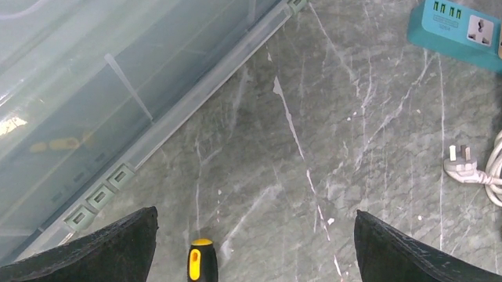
- How far is the black-and-yellow screwdriver at (201,267) beyond where the jaws currently end, along the gripper axis, in cm? Round it.
- 6 centimetres
- Quick one: lateral offset from the jaws to the black-and-yellow screwdriver at (201,267), in cm? Round it.
- left 6 centimetres
